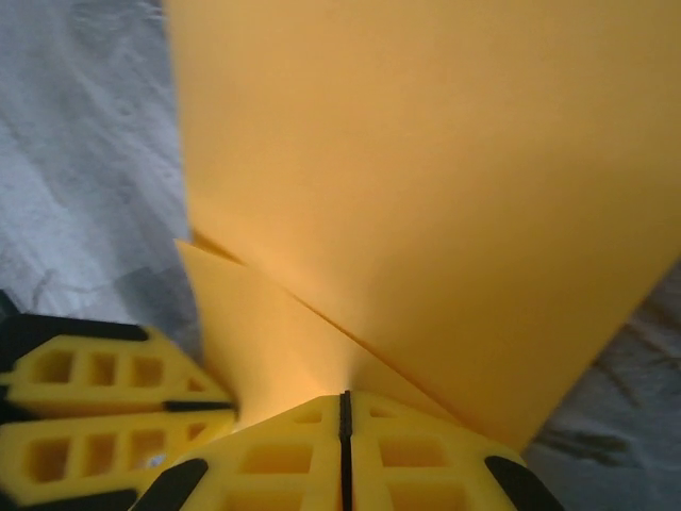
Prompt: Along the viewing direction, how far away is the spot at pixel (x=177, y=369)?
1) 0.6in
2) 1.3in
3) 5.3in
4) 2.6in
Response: 3) 5.3in

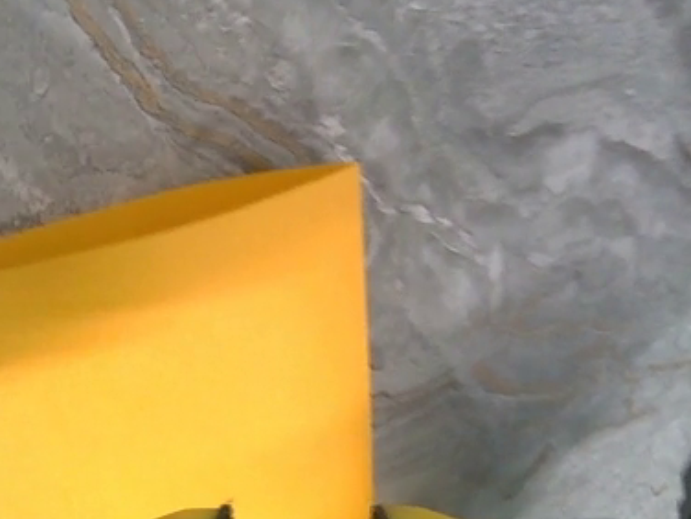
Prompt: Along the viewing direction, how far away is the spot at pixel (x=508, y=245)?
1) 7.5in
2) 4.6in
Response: 1) 7.5in

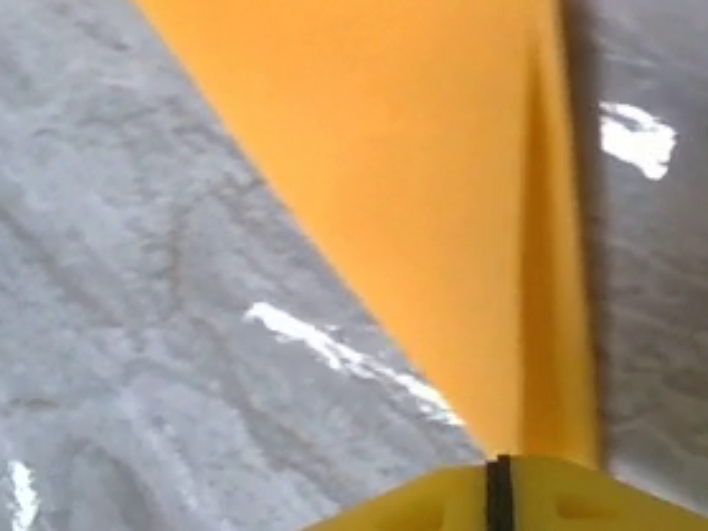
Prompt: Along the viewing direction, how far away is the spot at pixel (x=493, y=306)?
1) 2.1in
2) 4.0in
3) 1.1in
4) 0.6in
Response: 2) 4.0in

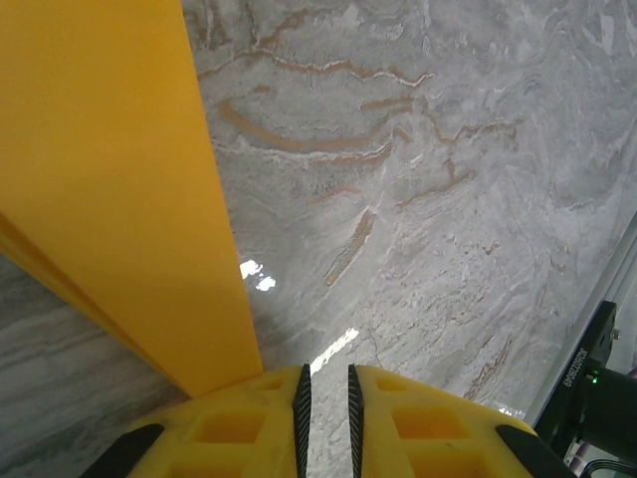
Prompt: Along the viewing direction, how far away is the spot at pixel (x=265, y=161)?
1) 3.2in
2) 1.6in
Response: 1) 3.2in

